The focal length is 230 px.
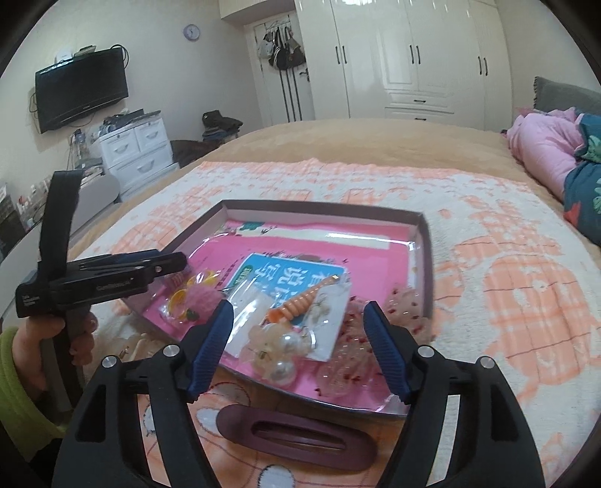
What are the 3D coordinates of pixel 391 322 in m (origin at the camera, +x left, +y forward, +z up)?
(-0.066, 0.148, -0.053)

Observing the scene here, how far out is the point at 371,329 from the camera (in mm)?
103

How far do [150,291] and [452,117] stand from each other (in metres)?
2.77

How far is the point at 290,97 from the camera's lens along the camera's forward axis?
2.73 m

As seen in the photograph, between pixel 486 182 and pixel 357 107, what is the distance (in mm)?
2223

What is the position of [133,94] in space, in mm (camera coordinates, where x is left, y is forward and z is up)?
(1368, 1222, 1270)

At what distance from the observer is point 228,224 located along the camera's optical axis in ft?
1.20

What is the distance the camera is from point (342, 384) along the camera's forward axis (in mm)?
125

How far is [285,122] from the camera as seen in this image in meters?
3.01

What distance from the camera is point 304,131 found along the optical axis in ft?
3.43

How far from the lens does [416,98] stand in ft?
5.94

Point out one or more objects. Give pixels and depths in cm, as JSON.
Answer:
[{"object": "orange clip", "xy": [300, 300], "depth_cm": 19.8}, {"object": "sheer beaded bow", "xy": [406, 311], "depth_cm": 15.0}, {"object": "dark maroon hair clip", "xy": [296, 435], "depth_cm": 10.8}]

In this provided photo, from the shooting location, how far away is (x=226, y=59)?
81.78 inches

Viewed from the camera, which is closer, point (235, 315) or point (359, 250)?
point (235, 315)

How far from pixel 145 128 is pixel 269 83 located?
223.4cm

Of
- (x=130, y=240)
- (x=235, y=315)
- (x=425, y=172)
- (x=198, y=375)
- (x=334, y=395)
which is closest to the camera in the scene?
(x=198, y=375)

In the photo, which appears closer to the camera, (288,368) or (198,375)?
(198,375)

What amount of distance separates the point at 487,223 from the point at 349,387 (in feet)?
1.02
